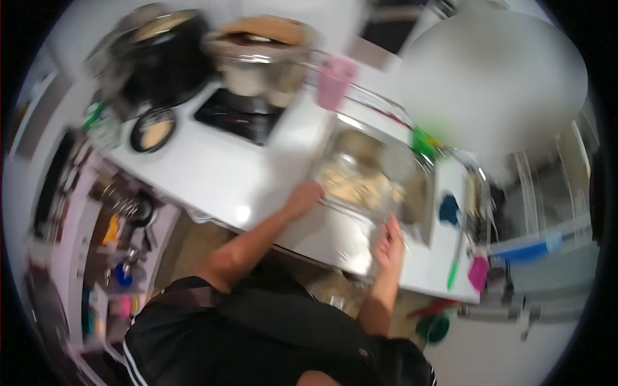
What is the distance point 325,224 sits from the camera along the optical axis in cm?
51.7

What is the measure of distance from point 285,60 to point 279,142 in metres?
0.25

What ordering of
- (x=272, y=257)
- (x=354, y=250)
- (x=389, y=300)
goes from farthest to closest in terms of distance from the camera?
(x=272, y=257) > (x=354, y=250) > (x=389, y=300)

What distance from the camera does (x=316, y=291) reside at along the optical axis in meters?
1.21

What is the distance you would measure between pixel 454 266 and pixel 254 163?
761mm

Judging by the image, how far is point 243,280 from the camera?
2.794ft

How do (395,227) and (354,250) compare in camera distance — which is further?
(354,250)

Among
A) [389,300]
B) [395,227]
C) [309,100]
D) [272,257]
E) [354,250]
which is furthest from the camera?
[272,257]

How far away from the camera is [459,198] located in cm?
59.1

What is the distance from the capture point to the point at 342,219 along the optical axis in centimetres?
52.9

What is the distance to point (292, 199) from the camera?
0.43 meters

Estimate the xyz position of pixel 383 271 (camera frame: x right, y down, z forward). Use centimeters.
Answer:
(18.6, 17.7, 40.5)

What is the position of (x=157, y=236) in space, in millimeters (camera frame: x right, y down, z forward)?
(-1027, 294, 1091)

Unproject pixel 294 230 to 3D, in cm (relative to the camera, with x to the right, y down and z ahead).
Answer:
(-2.2, 9.2, 50.0)

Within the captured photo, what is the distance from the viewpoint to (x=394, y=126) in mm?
673

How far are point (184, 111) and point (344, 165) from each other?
0.62 meters

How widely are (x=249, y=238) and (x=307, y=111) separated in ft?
1.54

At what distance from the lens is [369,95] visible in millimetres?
639

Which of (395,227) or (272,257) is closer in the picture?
(395,227)

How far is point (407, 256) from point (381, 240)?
173 mm

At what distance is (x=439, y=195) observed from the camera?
1.934 ft

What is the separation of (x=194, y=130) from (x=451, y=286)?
975 mm

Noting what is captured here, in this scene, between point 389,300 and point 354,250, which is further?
point 354,250
